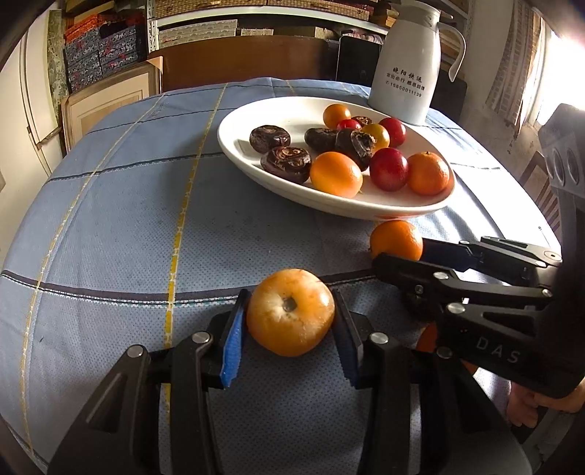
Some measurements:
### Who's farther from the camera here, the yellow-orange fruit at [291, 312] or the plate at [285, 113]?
the plate

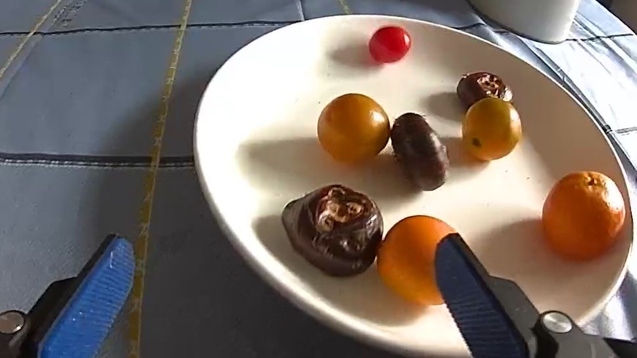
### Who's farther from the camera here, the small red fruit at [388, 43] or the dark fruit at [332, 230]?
the small red fruit

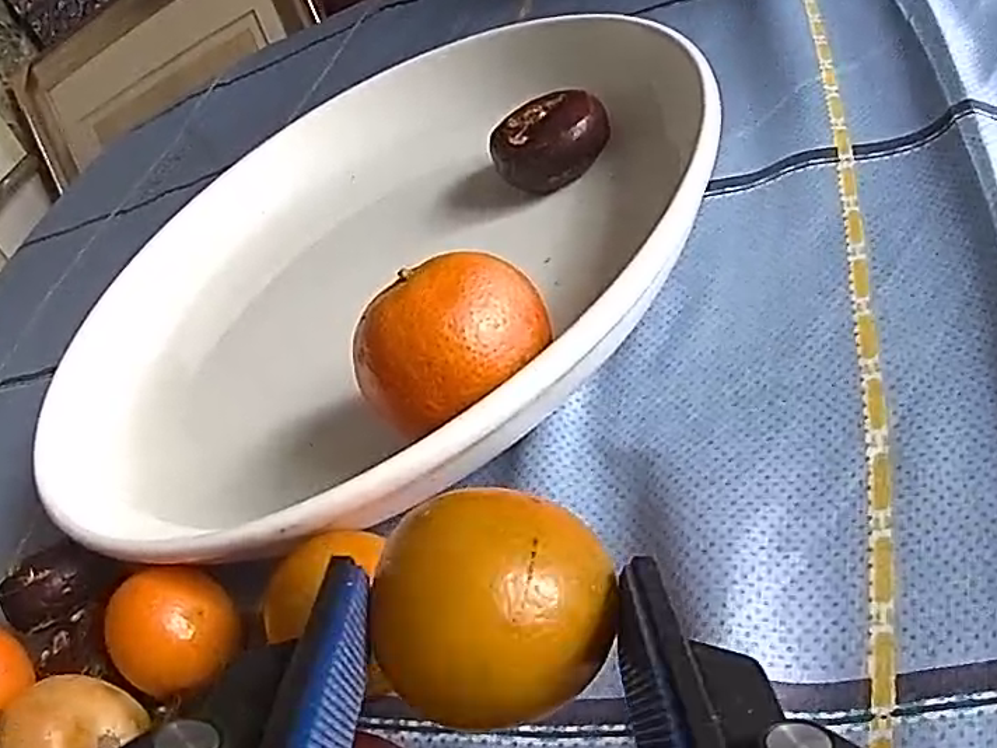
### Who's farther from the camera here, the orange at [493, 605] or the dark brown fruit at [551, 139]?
the dark brown fruit

